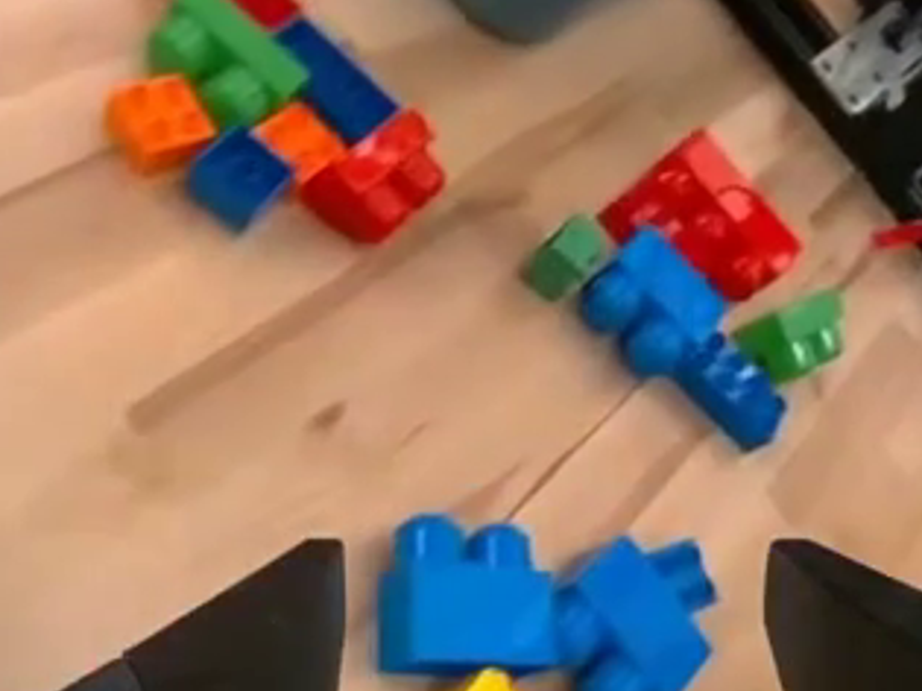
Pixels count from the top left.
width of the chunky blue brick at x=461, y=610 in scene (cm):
6.8
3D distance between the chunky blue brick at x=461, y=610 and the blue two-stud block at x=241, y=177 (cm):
19.8
